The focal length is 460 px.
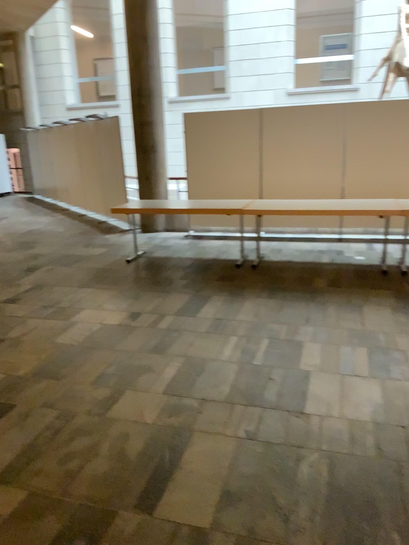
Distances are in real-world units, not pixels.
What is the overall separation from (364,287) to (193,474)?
312 centimetres

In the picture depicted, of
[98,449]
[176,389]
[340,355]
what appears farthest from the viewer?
[340,355]

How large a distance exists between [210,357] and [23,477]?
150 centimetres

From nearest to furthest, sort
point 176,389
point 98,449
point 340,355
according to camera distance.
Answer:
point 98,449 → point 176,389 → point 340,355

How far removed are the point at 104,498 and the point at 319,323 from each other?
233 centimetres

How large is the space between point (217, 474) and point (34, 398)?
1335 mm

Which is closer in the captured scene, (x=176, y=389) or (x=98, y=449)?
(x=98, y=449)

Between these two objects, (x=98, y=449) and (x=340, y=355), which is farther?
(x=340, y=355)

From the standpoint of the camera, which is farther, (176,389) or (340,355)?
(340,355)

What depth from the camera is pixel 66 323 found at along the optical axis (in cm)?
399

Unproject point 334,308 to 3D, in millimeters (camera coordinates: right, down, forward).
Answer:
(1164, 341, 4109)

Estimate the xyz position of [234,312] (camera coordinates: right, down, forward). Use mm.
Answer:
(263, 382, 4137)

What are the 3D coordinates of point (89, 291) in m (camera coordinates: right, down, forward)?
(-1.22, 0.22, 4.79)

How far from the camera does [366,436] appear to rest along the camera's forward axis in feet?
7.76

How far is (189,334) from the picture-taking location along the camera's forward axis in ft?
12.2

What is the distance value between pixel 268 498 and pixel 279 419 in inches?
23.1

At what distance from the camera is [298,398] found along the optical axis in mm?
2727

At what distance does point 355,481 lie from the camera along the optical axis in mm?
2059

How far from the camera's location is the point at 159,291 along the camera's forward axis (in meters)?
4.77

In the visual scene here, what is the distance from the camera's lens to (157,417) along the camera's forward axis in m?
2.59

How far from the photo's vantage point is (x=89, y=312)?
13.9ft

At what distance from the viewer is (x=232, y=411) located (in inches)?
103

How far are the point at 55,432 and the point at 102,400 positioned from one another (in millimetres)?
363
